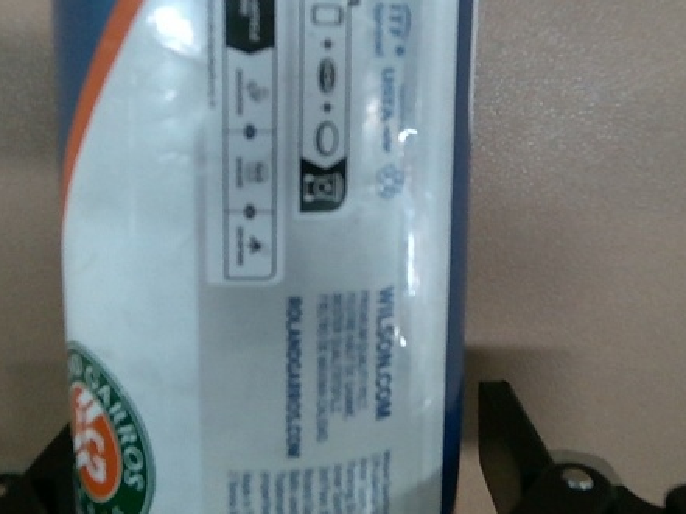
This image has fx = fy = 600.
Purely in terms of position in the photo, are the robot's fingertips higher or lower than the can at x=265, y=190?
Lower.
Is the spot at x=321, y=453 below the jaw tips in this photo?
Yes.
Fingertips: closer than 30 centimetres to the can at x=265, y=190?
Yes.
